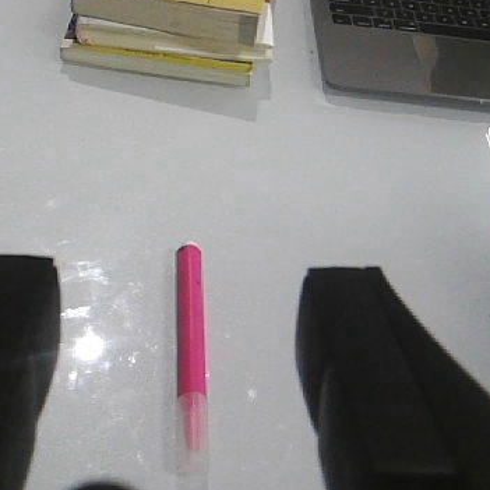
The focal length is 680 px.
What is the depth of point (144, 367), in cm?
36.7
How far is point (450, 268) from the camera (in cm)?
44.0
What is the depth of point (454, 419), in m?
0.08
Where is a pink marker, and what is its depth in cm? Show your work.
Location: (191, 313)
Edges: (188, 243), (193, 472)
Apparent size = √((193 - 188)² + (472 - 243)²) = 229 px
True size ≈ 12.4 cm
Distance from the camera = focal length × true size / apparent size = 680 × 12.4 / 229 = 36.8 cm
